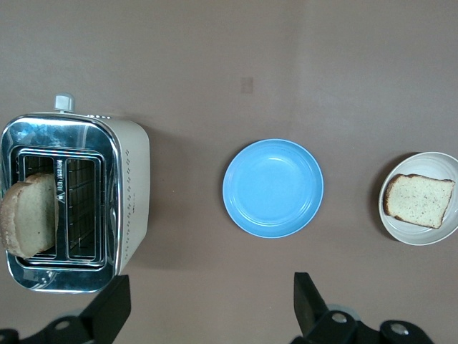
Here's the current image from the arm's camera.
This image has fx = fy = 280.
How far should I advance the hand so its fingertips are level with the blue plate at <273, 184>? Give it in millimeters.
392 mm
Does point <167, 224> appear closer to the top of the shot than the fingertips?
yes
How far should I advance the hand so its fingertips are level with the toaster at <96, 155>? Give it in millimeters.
197 mm
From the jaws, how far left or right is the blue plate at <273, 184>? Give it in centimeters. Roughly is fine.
right by 9 cm
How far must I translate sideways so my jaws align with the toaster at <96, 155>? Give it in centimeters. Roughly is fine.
left by 16 cm
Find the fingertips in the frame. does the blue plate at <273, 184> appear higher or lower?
higher
